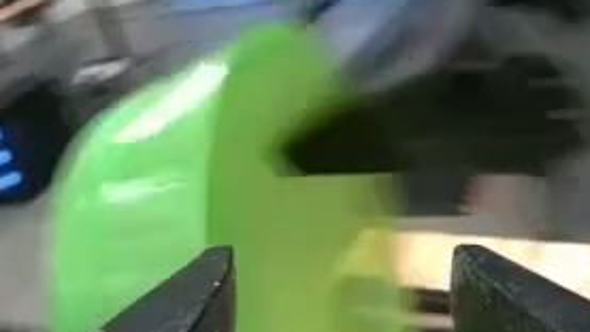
The image puts the spot at pixel (26,188) at a depth of 3501 mm.
The spot at pixel (361,92) and the spot at pixel (26,188) are 3588 mm apart.
Of the spot at pixel (463,273) and the spot at pixel (156,230), the one in front from the camera's view is the spot at pixel (463,273).
The 3D distance between the spot at pixel (352,143) and the spot at pixel (463,273) comes to 103 mm.
Seen from the camera, of the spot at pixel (361,92) and the spot at pixel (5,158) the further one is the spot at pixel (5,158).
In this image, the depth of the spot at pixel (130,67) is roughly 4617 mm.
In camera coordinates, the spot at pixel (352,143) has a depth of 200 mm.
A straight line from the spot at pixel (130,67) to the spot at pixel (5,158) would be 1387 mm long.
